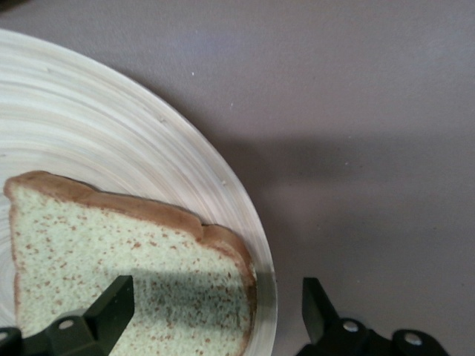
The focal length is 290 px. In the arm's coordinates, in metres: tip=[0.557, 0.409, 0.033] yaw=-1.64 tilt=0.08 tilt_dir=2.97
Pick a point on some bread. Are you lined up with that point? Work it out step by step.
Bread: at (126, 260)
Spot straight below the gripper: (220, 283)
Offset right in the image ~ -0.049 m
Offset up in the image ~ 0.018 m
Image right, in the arm's axes = (cos(yaw), sin(yaw)) = (cos(-1.64), sin(-1.64)) = (-0.069, -0.998)
Image up, in the arm's axes = (-sin(yaw), cos(yaw)) = (0.998, -0.069)
Move = offset right * image right + offset up * image up = -0.049 * (-0.069, -0.998) + 0.018 * (0.998, -0.069) = (0.021, 0.048) m
New position = tip + move = (0.557, 0.409) + (0.021, 0.048) = (0.578, 0.457) m
Distance to move = sqrt(0.021**2 + 0.048**2) = 0.052 m
Lined up (within 0.02 m)? 0.052 >= 0.02, so no
